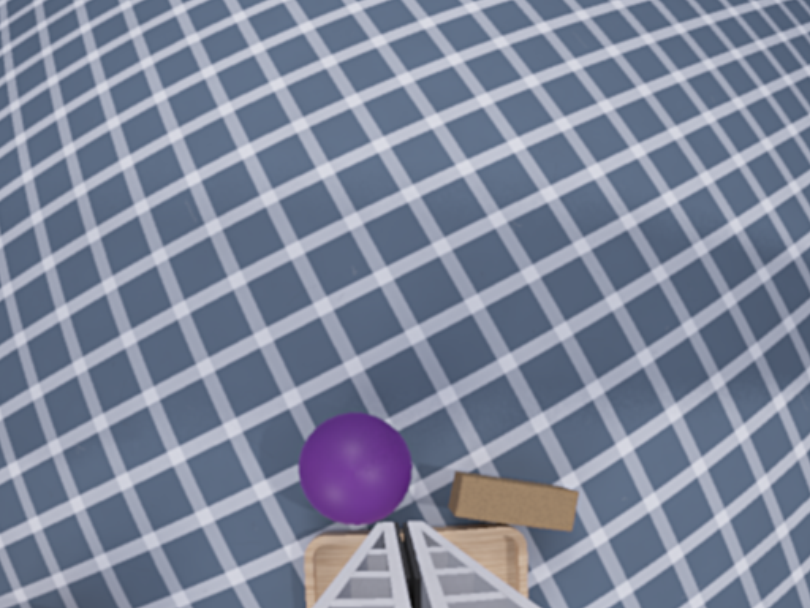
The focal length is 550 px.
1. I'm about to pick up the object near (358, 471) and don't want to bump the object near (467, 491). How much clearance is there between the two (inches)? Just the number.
1.1
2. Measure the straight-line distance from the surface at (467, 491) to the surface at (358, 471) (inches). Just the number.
2.7
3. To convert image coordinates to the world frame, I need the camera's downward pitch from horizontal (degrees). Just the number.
77
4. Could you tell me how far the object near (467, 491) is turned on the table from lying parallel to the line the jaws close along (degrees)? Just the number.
12
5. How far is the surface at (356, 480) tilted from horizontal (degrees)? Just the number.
9
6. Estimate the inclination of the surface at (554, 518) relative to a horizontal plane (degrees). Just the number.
0
